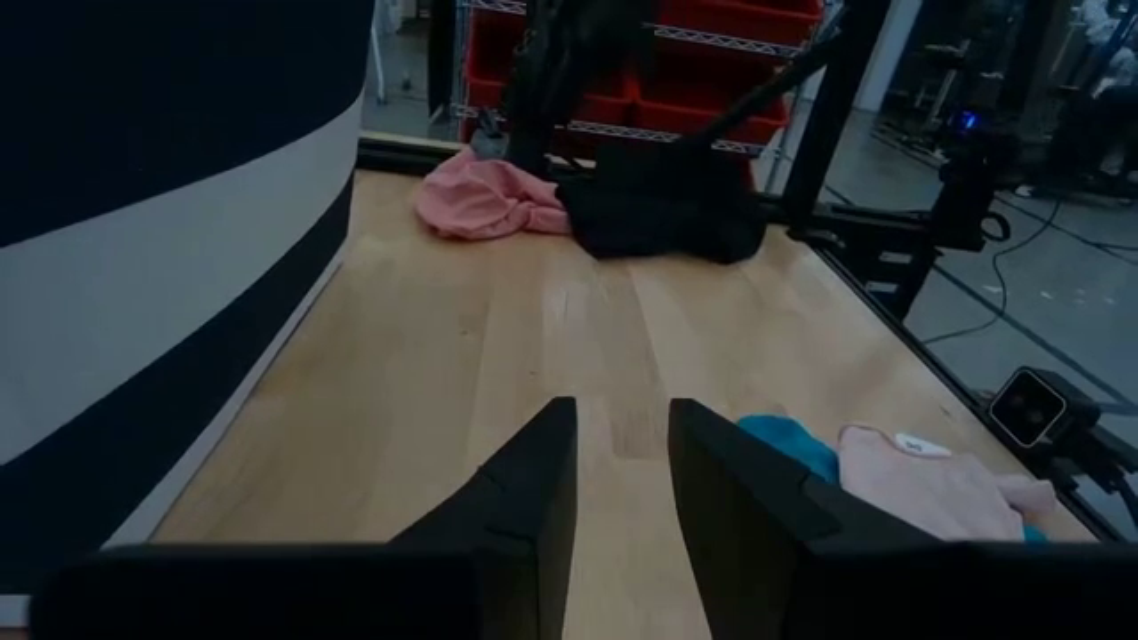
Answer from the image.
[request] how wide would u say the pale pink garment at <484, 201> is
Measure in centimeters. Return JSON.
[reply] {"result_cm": 14.6}
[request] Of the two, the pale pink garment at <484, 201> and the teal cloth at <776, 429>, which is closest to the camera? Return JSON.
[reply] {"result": "teal cloth"}
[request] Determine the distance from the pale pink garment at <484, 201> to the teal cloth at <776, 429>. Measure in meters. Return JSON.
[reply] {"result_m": 0.389}
